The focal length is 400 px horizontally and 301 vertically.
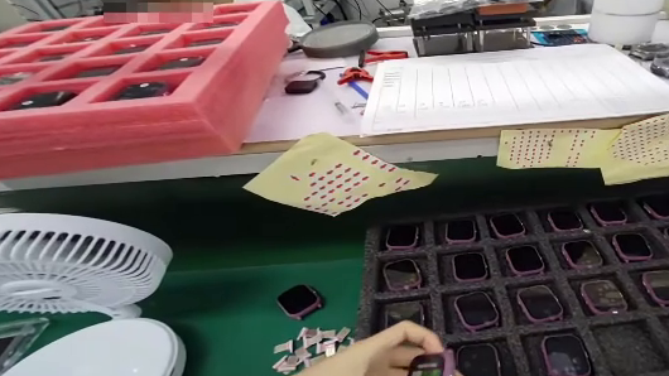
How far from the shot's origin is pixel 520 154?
14.13 inches

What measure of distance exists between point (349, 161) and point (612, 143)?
259 millimetres

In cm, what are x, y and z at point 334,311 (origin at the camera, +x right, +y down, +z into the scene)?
(0.6, 18.5, 49.7)

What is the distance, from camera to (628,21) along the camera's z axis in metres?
0.407

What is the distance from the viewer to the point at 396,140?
0.367 meters

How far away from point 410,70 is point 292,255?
2.481ft

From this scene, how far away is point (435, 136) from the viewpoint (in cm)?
35.2

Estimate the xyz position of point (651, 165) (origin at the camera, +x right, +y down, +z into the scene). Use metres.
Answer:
(0.321, -0.028, 0.339)

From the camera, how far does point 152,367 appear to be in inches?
18.71

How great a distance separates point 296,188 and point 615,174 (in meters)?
0.339

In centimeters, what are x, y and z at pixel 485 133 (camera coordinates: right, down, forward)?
(13.4, -6.5, 34.3)

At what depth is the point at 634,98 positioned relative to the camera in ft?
1.008

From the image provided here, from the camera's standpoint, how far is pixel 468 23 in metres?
0.478

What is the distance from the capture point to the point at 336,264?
0.571 meters

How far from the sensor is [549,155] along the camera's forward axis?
0.355 meters
